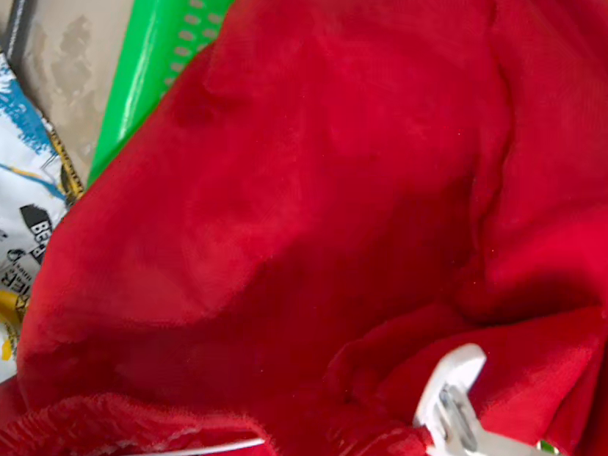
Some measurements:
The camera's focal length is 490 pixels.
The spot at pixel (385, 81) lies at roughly 18.9 cm from the camera.
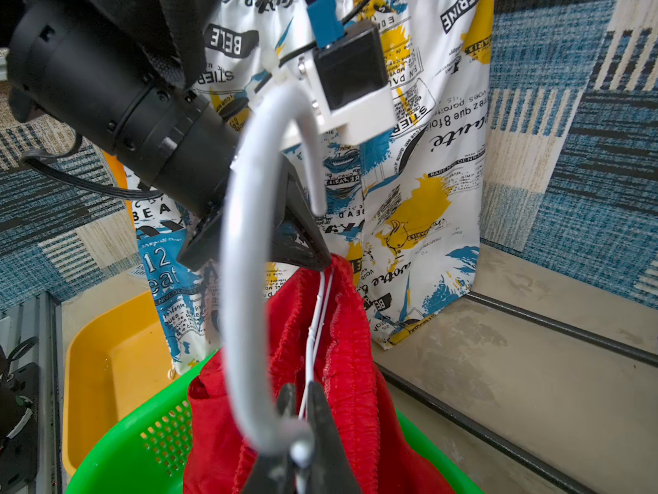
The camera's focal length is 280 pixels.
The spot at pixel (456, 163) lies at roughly 41.5 cm from the camera.
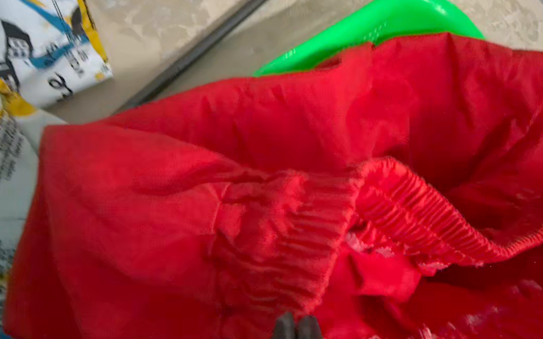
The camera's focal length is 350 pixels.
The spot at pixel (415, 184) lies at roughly 15.0 cm from the camera.
